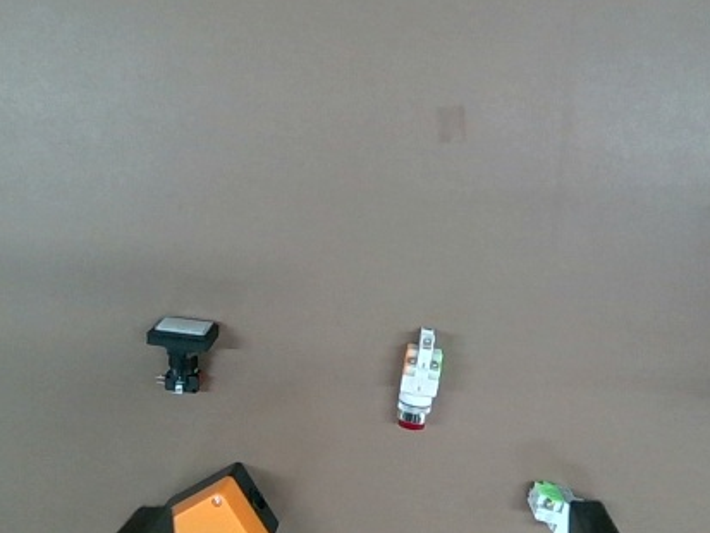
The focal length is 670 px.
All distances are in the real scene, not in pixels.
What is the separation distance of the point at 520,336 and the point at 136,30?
0.41 m

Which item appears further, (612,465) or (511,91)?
(612,465)

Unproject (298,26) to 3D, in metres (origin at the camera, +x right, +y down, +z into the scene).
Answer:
(-0.045, -0.194, 0.545)

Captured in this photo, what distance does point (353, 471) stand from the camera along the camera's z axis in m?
0.59

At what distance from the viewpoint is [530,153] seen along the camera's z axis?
544mm

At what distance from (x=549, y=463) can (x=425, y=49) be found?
372 millimetres

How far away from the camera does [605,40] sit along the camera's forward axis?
1.729 ft

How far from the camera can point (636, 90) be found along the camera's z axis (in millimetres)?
530

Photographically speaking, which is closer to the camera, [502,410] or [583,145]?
[583,145]

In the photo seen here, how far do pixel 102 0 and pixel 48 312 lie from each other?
26.2 centimetres

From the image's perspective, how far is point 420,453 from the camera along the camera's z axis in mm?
585

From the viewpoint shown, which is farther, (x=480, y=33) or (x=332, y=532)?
(x=332, y=532)

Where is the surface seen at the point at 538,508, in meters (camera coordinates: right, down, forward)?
(0.157, 0.205, 0.552)

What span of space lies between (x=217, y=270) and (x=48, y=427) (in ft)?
0.68

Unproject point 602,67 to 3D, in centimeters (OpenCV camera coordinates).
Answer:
(20.4, -16.3, 53.0)

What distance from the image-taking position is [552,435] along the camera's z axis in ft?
1.88

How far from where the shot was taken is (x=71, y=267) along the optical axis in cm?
58.5

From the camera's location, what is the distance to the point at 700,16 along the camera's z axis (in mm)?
518

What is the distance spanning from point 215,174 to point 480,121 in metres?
0.22

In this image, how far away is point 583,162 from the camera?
54.1 cm

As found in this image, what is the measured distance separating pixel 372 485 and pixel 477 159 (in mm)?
300
